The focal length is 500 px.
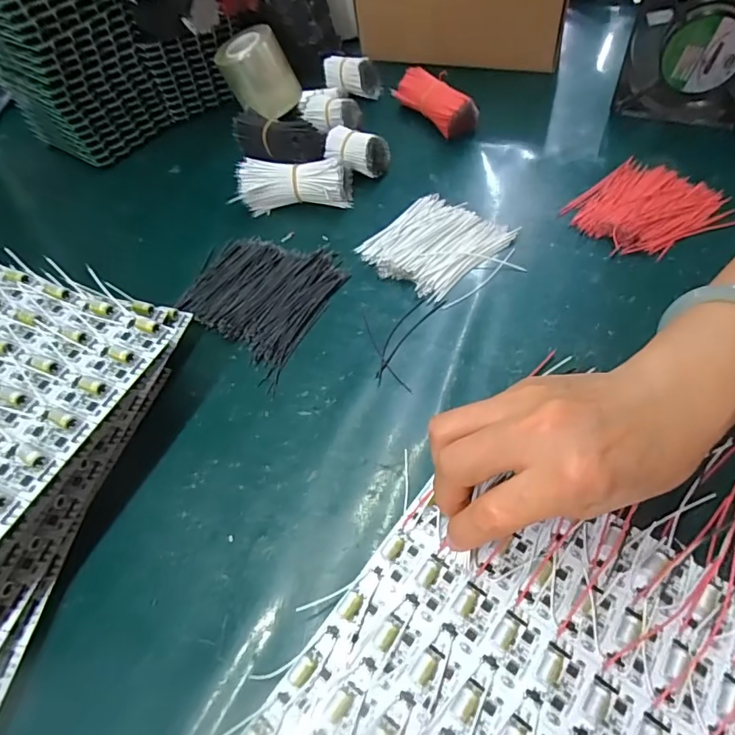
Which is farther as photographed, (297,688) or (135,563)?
(135,563)

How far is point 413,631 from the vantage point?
0.803ft

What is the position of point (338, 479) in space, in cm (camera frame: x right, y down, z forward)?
(-1.6, 6.5, 29.3)

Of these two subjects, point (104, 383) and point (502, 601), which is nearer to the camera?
point (502, 601)

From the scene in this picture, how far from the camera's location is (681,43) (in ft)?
1.311

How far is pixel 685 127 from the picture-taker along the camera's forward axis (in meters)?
0.443

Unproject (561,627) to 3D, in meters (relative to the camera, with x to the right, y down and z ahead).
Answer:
(0.093, 0.124, 0.237)

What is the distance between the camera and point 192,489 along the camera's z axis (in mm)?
298

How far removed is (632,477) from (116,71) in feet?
1.684

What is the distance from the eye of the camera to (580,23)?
54.2cm

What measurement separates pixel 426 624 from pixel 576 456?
4.57 inches

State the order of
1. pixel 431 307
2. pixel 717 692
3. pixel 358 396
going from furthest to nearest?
pixel 431 307 → pixel 358 396 → pixel 717 692

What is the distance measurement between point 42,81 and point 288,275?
0.262 m

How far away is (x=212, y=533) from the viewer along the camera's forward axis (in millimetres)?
283

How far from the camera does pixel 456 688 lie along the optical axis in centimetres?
22.9

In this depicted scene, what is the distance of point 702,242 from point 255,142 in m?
0.376

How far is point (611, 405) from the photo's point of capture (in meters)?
0.214

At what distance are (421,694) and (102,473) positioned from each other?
206 mm

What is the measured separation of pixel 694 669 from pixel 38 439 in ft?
1.092

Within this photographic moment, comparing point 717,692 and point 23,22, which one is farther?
point 23,22

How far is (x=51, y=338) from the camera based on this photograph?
11.61 inches

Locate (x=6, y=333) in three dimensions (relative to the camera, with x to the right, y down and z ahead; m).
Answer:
(-0.210, -0.020, 0.299)

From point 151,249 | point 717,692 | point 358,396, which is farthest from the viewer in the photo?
point 151,249
